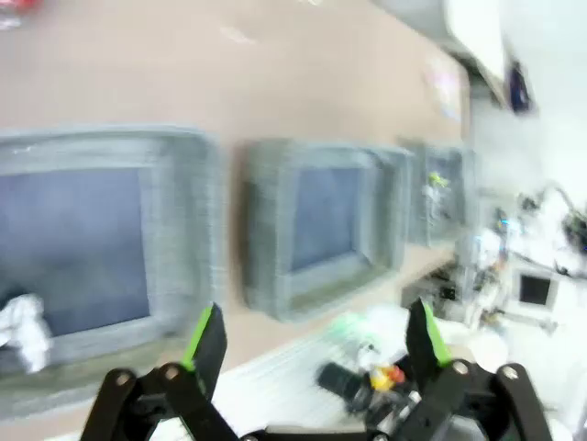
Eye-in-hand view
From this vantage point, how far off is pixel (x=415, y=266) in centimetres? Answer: 78.1 cm.
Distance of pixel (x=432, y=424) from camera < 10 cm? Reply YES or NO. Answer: YES.
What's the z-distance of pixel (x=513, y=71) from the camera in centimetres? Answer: 181.5 cm.
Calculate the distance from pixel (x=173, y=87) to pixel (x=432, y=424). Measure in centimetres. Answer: 36.1 cm.
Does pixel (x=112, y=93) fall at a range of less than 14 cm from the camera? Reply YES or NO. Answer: NO.
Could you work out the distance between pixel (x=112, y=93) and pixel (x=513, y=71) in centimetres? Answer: 247.7 cm.
